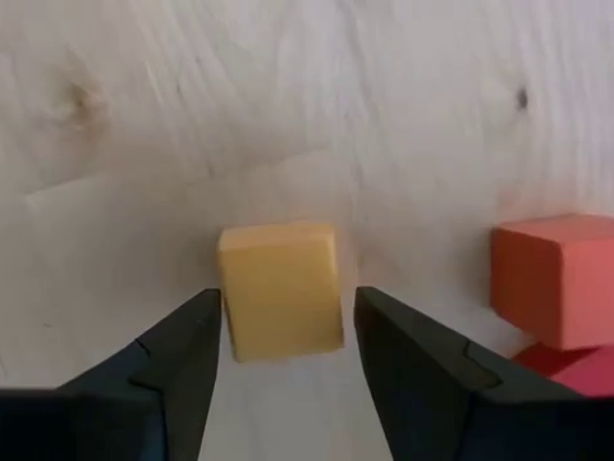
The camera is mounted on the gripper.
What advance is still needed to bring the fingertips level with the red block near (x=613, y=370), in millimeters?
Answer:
7 mm.
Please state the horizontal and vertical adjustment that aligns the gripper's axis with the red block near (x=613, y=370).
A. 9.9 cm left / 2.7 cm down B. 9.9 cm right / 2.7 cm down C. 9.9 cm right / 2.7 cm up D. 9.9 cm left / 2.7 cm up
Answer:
B
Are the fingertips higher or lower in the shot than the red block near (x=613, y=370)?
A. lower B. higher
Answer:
B
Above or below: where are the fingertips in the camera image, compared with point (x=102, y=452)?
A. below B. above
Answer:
B
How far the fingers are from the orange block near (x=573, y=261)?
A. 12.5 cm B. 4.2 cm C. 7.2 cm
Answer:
C
